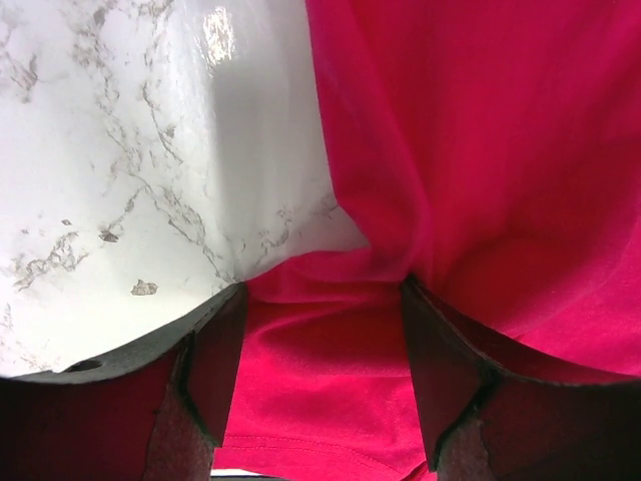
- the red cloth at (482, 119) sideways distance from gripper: Right: 1.9 inches
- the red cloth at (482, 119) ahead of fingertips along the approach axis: 0.7 inches
